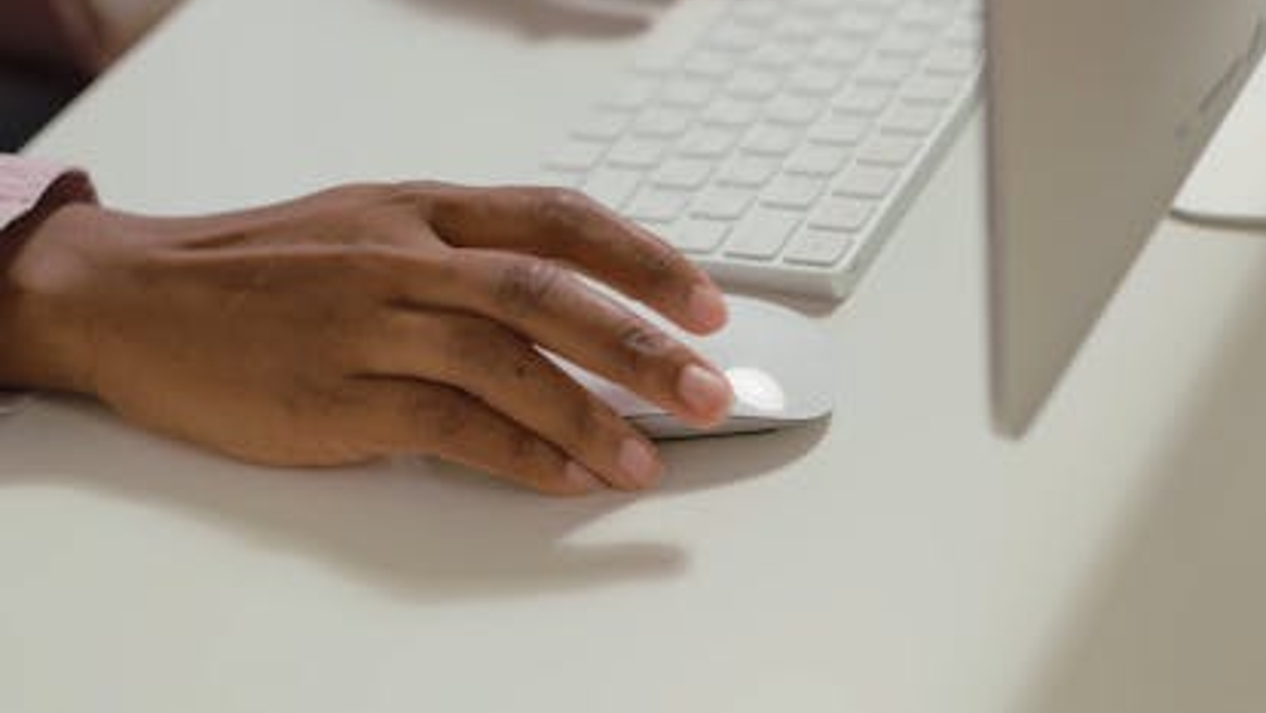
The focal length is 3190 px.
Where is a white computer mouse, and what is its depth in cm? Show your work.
Pixel: (753, 371)
Edges: (607, 402), (833, 356)
Apparent size = √((833 − 607)² + (402 − 356)²) = 231 px
Real size ≈ 7.0 cm
Depth = focal length × real size ÷ apparent size = 3190 × 7.0 ÷ 231 = 96.7 cm
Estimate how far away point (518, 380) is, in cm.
95.7
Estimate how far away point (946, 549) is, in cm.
91.0
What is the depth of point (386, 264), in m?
0.985
